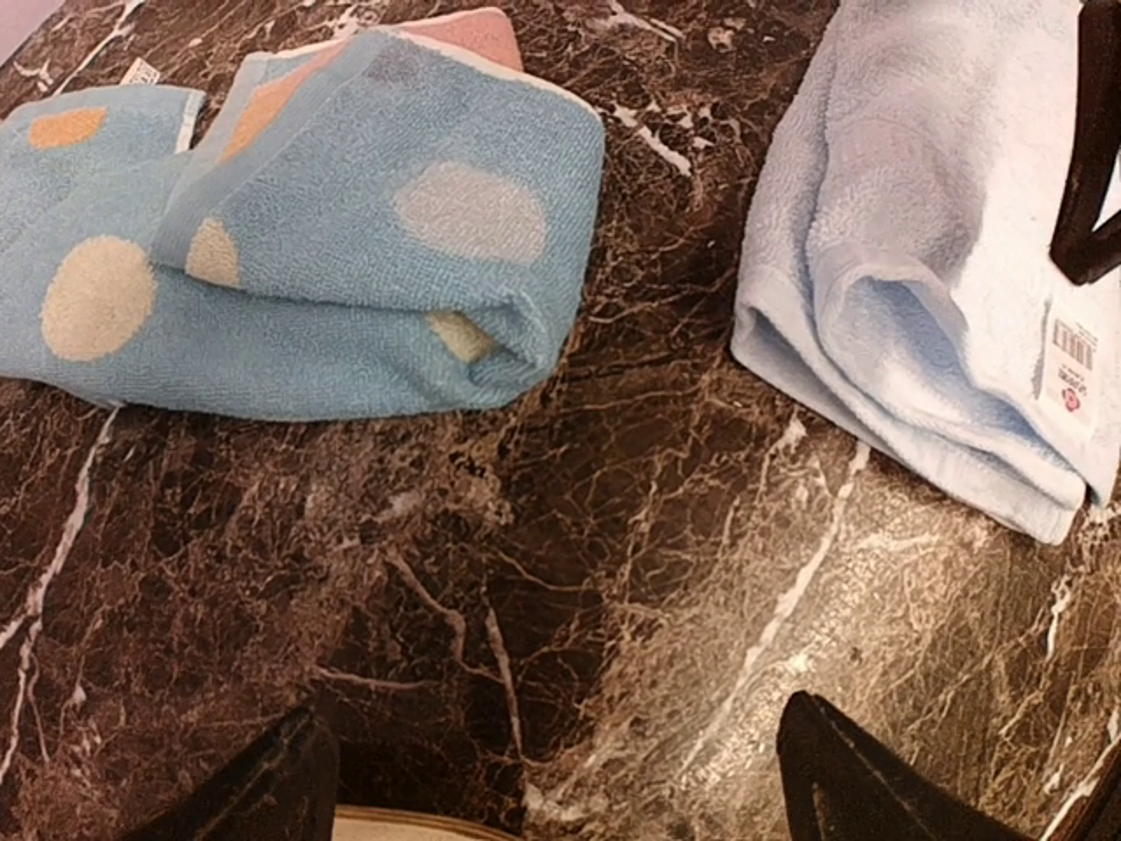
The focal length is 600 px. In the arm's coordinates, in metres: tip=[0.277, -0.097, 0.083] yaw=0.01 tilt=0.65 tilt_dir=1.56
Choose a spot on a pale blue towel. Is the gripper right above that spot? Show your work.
Pale blue towel: pixel (363, 249)
Spot straight below the gripper: (555, 668)
Offset right in the picture ≈ -0.049 m
Offset up in the picture ≈ 0.111 m
Picture right, in the arm's axes = (cos(yaw), sin(yaw)) = (cos(0.01), sin(0.01)) = (1.000, 0.010)
Picture up, in the arm's axes = (-sin(yaw), cos(yaw)) = (-0.010, 1.000)
Move = offset right × picture right + offset up × picture up = -0.049 × (1.000, 0.010) + 0.111 × (-0.010, 1.000) = (-0.050, 0.111) m
Goal = tip + move = (0.277, -0.097) + (-0.050, 0.111) = (0.227, 0.014) m
Length of the move = √((-0.050)² + 0.111²) = 0.122 m
Lined up (within 0.02 m)? 0.122 ≥ 0.02, so no
